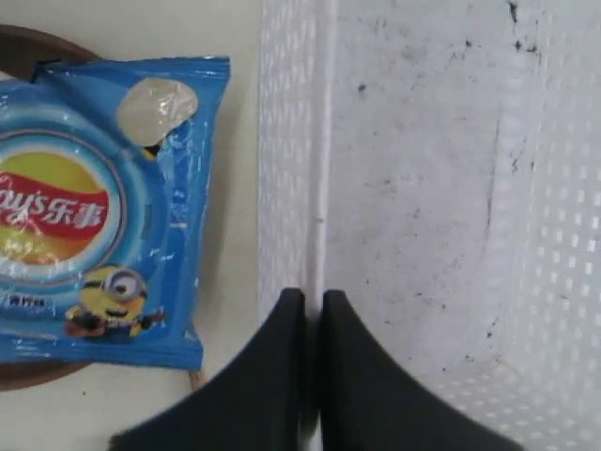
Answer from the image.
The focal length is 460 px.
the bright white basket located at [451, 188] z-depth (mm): 247
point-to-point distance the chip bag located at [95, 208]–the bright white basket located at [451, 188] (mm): 173
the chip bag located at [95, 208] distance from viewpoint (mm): 177
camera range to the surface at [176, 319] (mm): 192
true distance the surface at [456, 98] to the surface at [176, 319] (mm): 174
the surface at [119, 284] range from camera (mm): 180
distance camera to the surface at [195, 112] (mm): 190
